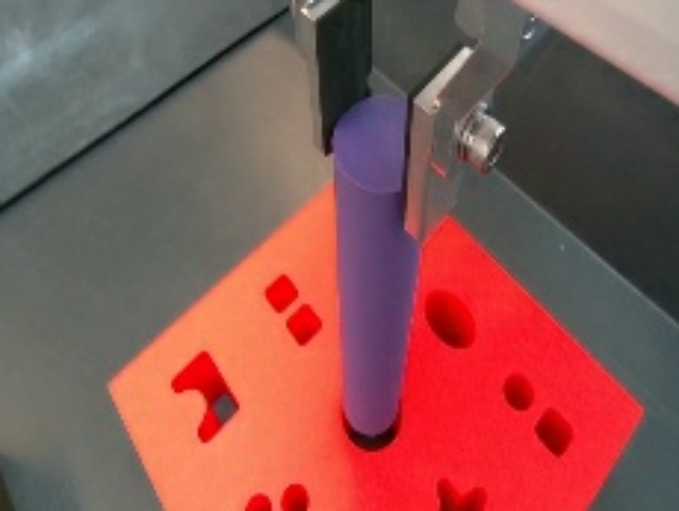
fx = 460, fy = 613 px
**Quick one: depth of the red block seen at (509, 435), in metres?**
Estimated at 0.261 m.

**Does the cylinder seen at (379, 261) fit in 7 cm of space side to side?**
Yep.

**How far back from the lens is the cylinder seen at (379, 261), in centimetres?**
About 16.0 cm from the camera.

